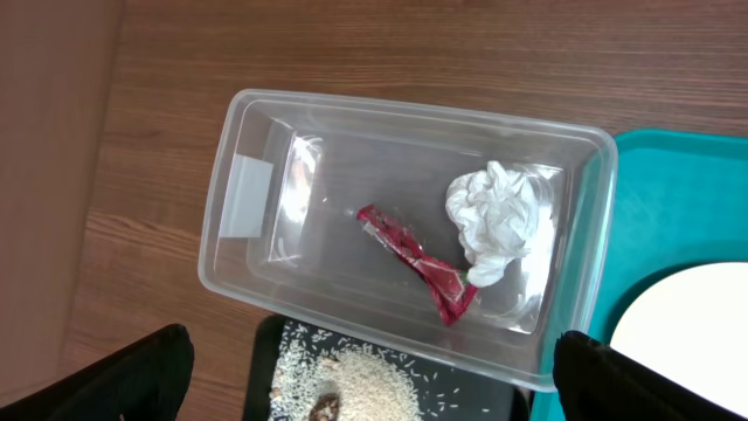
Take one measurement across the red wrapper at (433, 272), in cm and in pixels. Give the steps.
Real span ~ 12.3 cm
Edge pixels: (380, 211), (465, 310)
Apparent span = sqrt((465 - 380)**2 + (310 - 211)**2) = 130 px
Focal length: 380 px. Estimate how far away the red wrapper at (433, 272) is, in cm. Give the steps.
Depth = focal length * real span / apparent span = 380 * 12.3 / 130 = 36.0 cm
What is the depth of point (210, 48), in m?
0.491
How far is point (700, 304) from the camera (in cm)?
30.5
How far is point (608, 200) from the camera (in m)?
0.252
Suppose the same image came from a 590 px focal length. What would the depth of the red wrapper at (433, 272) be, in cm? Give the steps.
Depth = focal length * real span / apparent span = 590 * 12.3 / 130 = 55.8 cm
